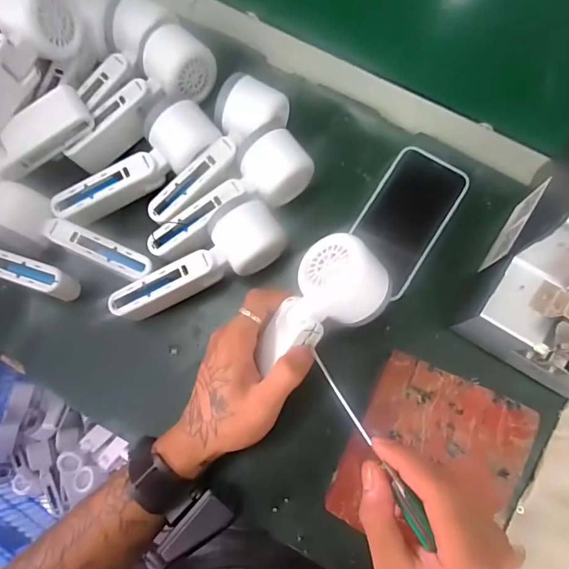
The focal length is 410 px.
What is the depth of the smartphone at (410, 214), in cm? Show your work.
Edges: (467, 175), (391, 299)
True size parallel to the image plane ≈ 13.9 cm
Apparent size = √((467 - 391)² + (299 - 175)²) = 145 px
Distance = focal length × true size / apparent size = 410 × 13.9 / 145 = 39.3 cm
